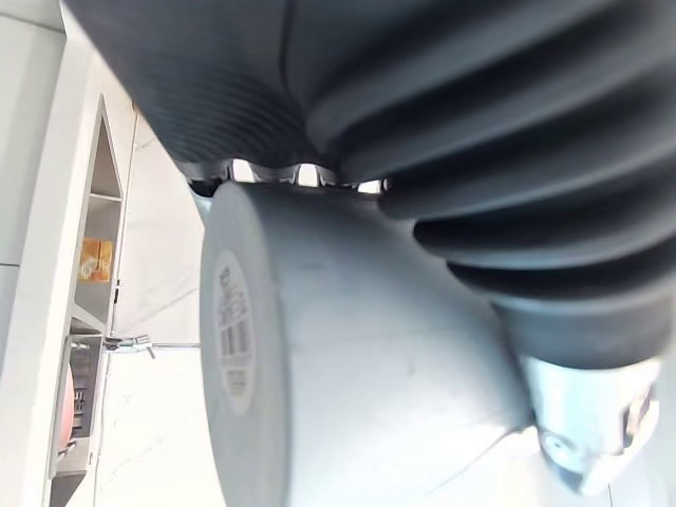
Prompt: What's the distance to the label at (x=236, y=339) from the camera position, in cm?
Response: 8.4 cm.

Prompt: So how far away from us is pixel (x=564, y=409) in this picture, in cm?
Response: Around 6.7 cm.

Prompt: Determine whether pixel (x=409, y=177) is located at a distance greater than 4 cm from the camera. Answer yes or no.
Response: yes

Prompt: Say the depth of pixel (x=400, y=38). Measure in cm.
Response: Maybe 4.9 cm.

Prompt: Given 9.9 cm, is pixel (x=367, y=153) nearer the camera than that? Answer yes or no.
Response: yes

